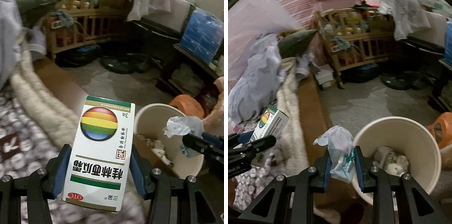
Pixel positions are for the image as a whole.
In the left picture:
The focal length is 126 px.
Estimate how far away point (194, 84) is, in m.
0.73
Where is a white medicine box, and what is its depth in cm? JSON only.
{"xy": [100, 149], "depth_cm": 10.2}
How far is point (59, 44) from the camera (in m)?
0.83
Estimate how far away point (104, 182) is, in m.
0.09
